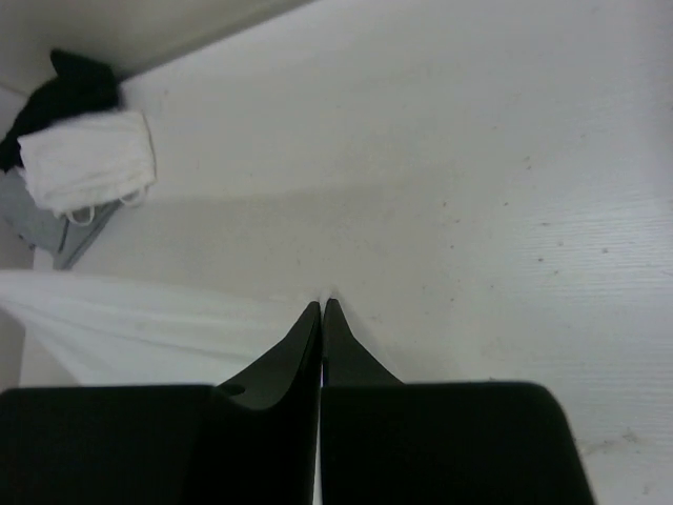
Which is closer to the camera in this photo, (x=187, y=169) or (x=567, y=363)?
(x=567, y=363)

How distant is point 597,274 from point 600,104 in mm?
137

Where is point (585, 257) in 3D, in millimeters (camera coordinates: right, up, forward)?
(192, -1, 319)

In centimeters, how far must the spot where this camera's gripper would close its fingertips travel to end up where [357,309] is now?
25.6

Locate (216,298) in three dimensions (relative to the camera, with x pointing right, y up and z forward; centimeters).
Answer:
(-14.6, -5.0, 49.3)

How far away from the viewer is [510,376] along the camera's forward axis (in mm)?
332

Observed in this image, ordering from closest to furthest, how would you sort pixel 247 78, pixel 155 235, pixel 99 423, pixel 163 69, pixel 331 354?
1. pixel 99 423
2. pixel 331 354
3. pixel 247 78
4. pixel 155 235
5. pixel 163 69

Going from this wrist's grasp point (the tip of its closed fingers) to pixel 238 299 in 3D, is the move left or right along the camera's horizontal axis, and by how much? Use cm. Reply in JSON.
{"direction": "left", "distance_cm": 11.0}

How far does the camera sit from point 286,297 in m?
0.442

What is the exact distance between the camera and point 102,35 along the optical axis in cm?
58.6

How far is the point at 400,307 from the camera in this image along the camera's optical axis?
382 millimetres

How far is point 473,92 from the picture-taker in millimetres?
380

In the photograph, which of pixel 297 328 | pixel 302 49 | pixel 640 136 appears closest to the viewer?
pixel 297 328

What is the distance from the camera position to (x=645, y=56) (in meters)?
0.320

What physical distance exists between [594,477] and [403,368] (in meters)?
0.160

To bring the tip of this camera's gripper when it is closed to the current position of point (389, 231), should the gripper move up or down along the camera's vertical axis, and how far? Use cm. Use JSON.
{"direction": "up", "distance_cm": 4.3}

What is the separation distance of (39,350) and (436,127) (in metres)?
0.675

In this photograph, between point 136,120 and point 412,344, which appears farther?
point 136,120

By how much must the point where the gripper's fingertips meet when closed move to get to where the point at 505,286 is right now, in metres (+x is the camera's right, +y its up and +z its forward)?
(0.144, -0.006, 0.194)

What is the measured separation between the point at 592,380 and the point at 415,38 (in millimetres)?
350

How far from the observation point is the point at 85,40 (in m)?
0.599

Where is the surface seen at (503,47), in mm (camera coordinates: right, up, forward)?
(150, 190, 373)

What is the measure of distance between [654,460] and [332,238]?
12.21 inches

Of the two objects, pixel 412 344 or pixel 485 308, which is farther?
pixel 412 344

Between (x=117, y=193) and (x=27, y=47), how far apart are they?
0.283 meters

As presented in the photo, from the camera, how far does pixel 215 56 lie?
55.0 centimetres

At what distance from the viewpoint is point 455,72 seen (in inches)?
15.38
